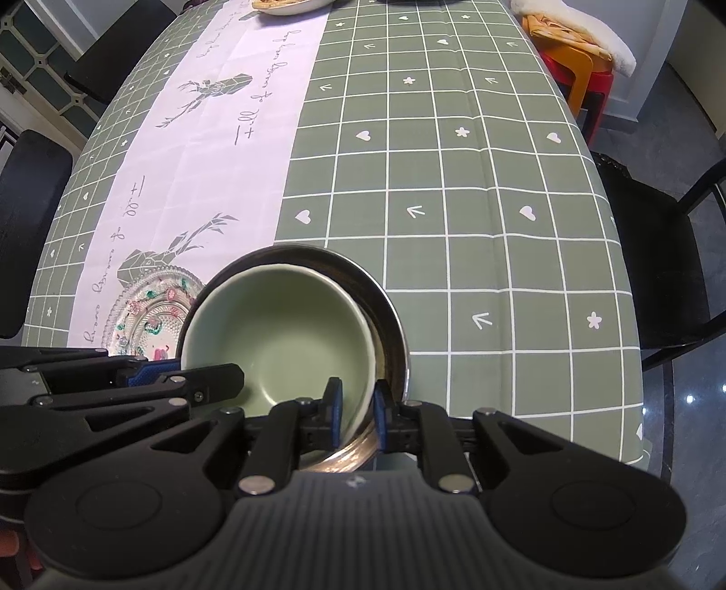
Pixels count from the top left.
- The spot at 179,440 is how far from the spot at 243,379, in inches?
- 3.6 in
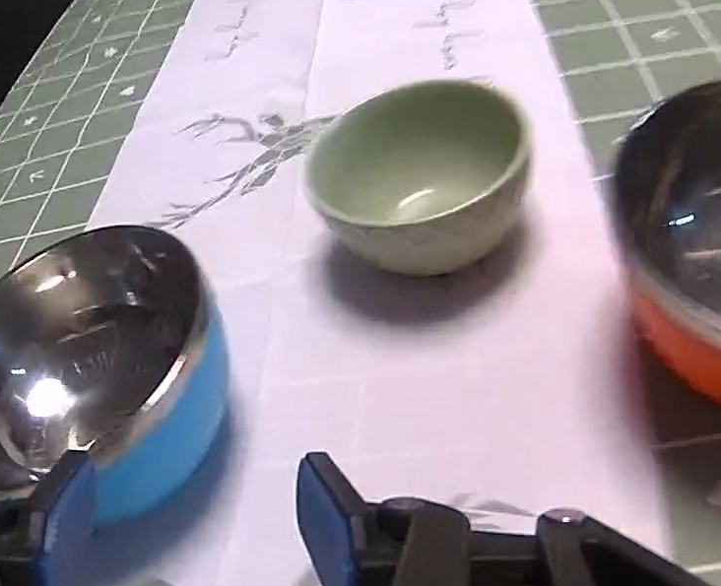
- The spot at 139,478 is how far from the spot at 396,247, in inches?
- 5.1 in
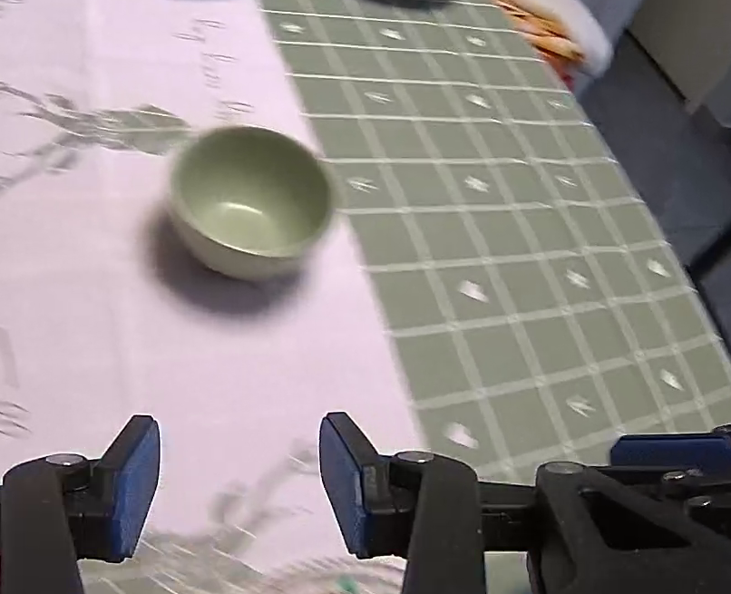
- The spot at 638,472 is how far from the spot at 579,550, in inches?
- 6.2 in
